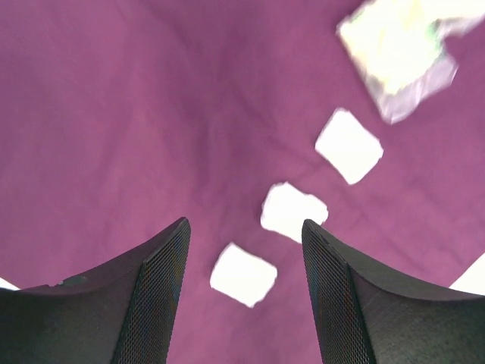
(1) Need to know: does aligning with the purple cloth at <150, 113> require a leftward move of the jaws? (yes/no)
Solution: yes
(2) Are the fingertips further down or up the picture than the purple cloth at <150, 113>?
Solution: down
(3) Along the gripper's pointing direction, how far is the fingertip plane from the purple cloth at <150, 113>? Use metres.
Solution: ~0.159 m
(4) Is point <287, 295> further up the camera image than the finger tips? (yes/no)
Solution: no
